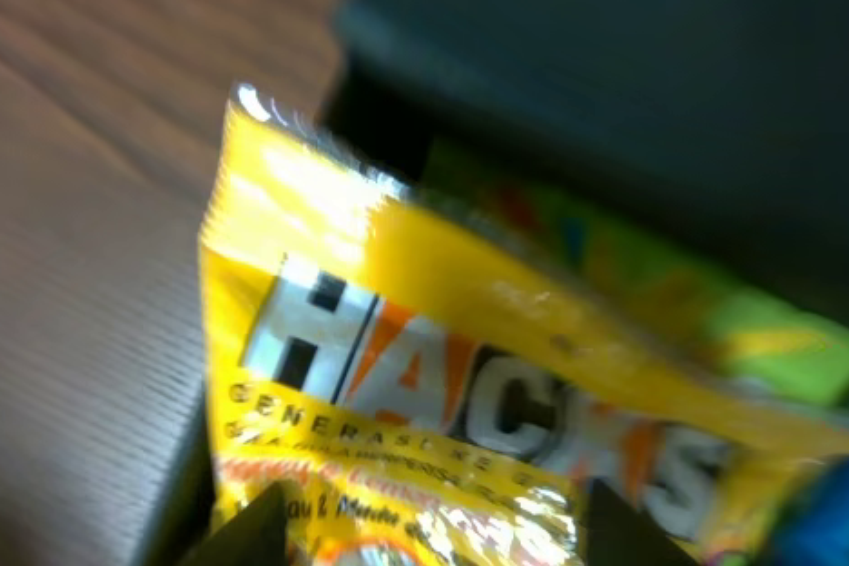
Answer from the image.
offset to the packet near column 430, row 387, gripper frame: Right 1 mm / up 18 mm / forward 13 mm.
